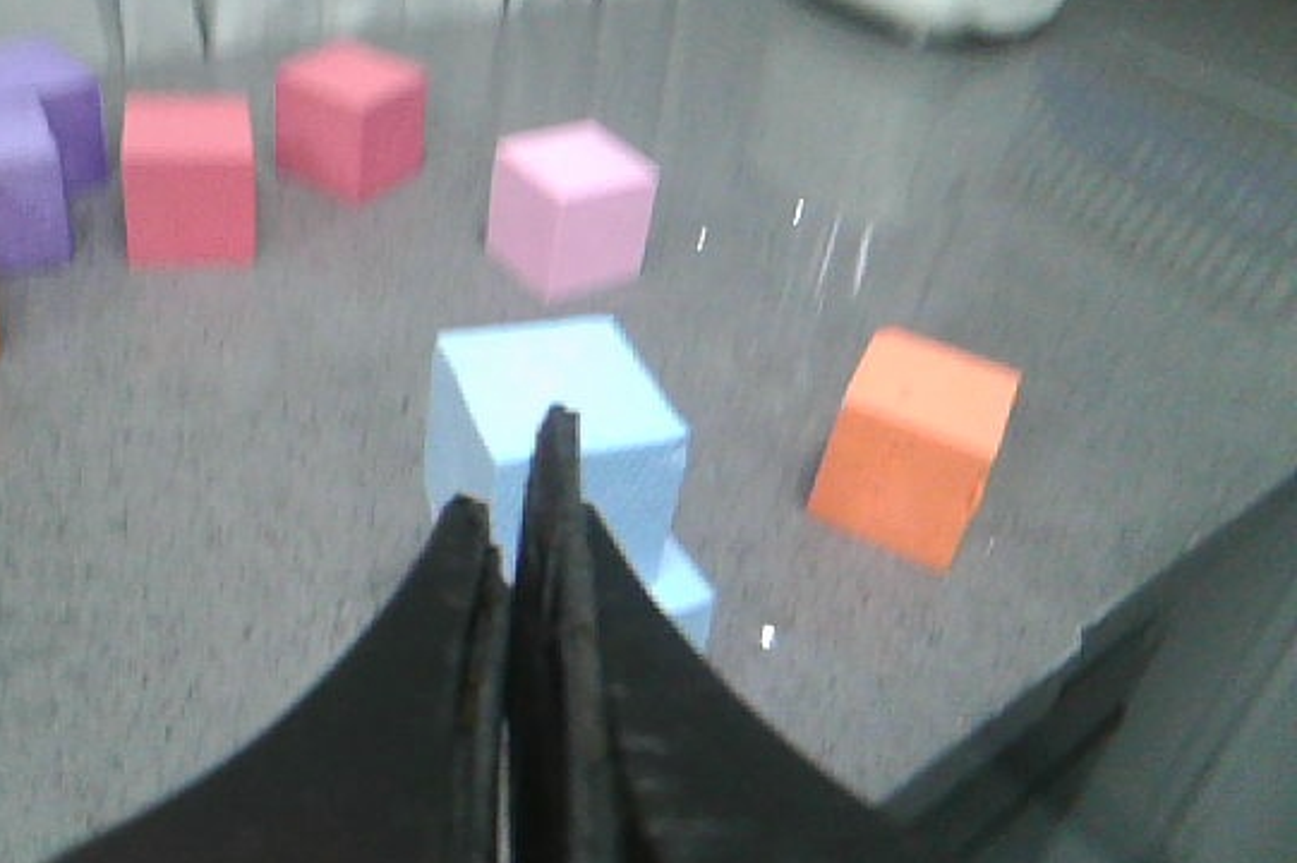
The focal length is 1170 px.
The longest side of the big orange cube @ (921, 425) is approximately 3.4 in.
